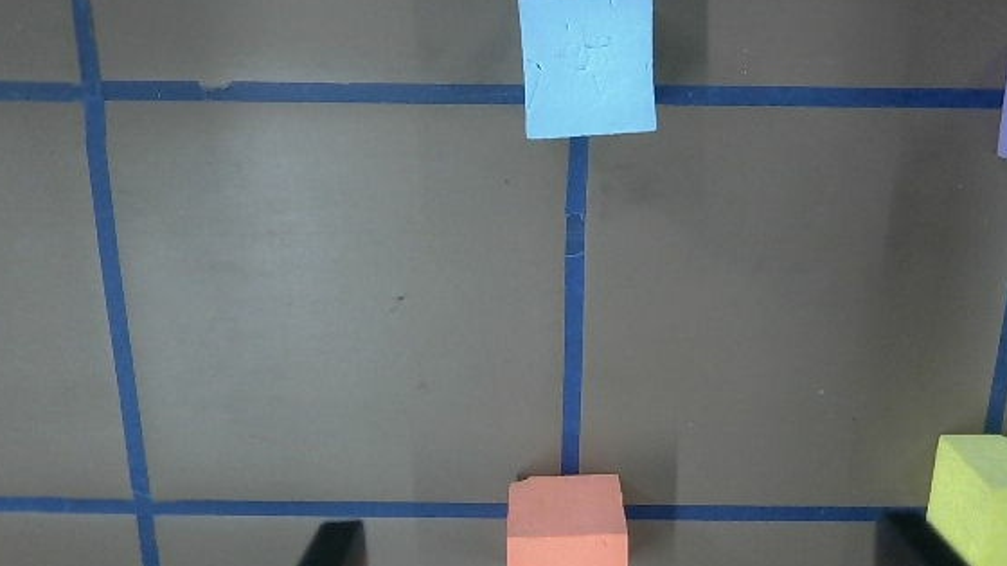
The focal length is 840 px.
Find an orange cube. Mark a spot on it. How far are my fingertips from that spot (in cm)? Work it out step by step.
Where the fingertips would meet: pixel (615, 534), depth ~ 16.0 cm
Orange cube: pixel (569, 548), depth ~ 41.7 cm
Forward = object depth - fingertip depth = 41.7 - 16.0 = 25.7 cm
Right of the fingertips ~ -0.4 cm
Down from the fingertips ~ 10.0 cm
Straight-line distance = sqrt(forward**2 + right**2 + down**2) = sqrt(25.7**2 + (-0.4)**2 + 10.0**2) = 27.6 cm
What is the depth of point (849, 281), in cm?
44.2
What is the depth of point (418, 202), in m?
0.431
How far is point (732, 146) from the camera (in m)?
0.423
